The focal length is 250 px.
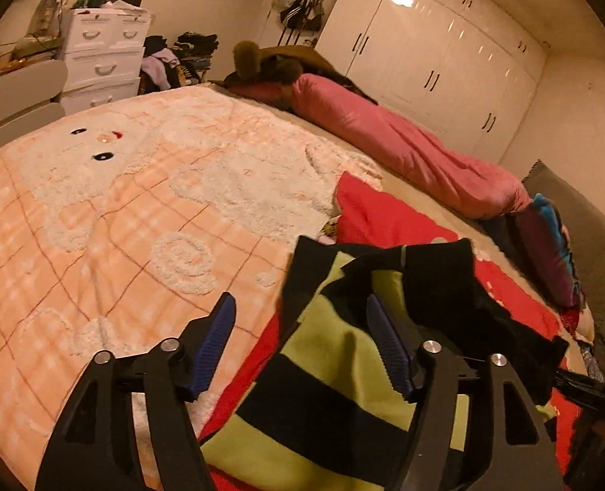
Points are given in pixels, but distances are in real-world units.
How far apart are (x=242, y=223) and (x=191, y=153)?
17.1cm

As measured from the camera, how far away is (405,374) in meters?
0.065

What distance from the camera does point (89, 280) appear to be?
0.143 meters

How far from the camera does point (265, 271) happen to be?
232 mm

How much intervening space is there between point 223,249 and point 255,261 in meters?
0.034

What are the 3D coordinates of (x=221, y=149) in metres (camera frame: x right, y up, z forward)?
(-0.136, 0.161, 0.378)

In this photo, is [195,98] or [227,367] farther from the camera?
[195,98]

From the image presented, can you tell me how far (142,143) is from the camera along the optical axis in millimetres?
305

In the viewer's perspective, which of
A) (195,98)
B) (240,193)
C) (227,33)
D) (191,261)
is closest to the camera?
(191,261)

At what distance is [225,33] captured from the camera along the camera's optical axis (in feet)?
5.904

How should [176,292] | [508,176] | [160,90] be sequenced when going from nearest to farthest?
[176,292], [508,176], [160,90]

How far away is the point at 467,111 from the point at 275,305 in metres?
2.825

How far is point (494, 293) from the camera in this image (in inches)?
14.89

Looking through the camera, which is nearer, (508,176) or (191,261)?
(191,261)

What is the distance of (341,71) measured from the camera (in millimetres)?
1976

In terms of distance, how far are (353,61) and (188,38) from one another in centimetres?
154.3

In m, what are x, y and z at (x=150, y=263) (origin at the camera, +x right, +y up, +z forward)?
(-0.131, -0.017, 0.185)

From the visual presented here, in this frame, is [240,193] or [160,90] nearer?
[240,193]

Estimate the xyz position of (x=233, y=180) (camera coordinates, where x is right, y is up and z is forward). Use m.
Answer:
(-0.095, 0.090, 0.324)

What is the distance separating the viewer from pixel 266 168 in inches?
15.21

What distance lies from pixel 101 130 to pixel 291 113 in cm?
68.2

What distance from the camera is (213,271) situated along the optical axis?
208 millimetres

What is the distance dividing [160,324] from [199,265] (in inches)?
2.67
